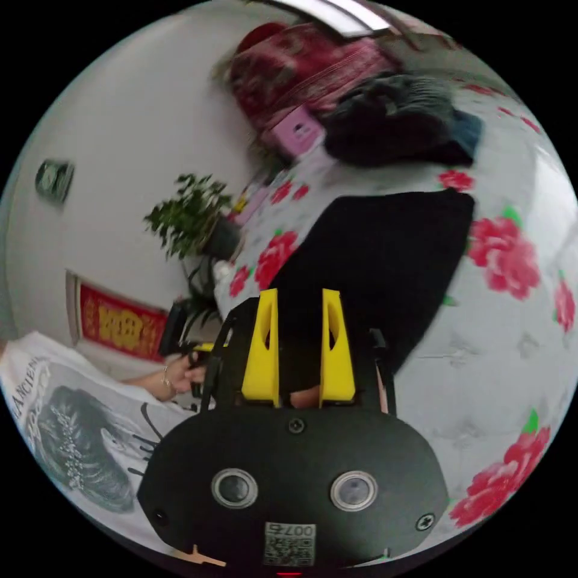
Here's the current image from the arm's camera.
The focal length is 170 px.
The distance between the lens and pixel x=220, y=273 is twenty-nine inches.
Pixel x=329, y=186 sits seventeen inches from the camera.
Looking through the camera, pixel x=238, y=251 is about twenty-nine inches away.
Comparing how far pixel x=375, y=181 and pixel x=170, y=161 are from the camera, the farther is pixel x=170, y=161.
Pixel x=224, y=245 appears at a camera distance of twenty-seven inches.
